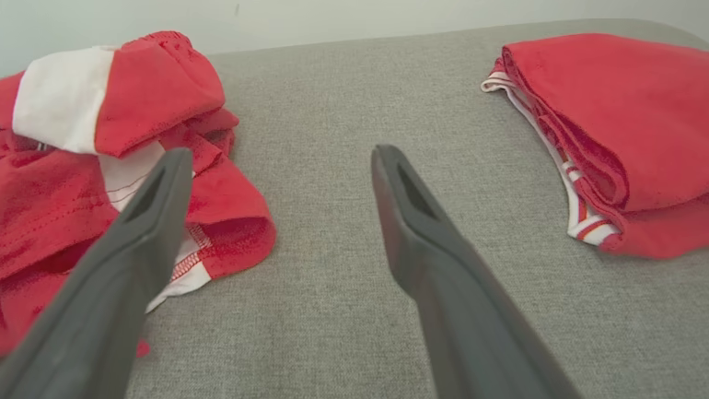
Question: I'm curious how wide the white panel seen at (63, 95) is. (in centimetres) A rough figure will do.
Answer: Approximately 4 cm

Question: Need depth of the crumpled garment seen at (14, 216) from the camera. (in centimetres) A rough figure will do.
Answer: Approximately 18 cm

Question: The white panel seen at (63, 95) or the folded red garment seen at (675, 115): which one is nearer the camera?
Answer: The white panel

